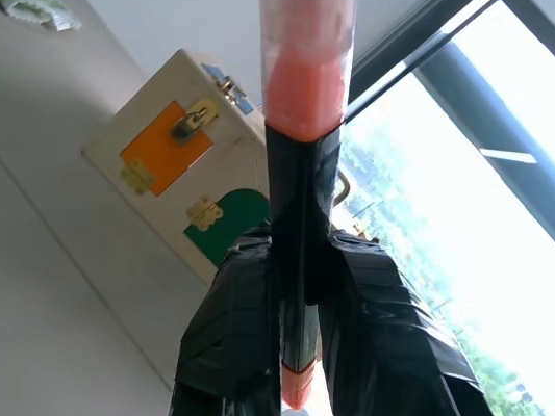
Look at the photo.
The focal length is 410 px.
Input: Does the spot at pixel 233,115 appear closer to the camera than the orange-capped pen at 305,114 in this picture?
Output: No.
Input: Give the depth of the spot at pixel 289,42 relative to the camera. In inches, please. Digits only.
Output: 2.4
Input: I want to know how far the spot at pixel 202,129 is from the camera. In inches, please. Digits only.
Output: 12.8
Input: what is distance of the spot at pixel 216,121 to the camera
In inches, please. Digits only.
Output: 12.7
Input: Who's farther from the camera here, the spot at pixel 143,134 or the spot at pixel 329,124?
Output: spot at pixel 143,134
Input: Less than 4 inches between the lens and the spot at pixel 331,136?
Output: Yes.
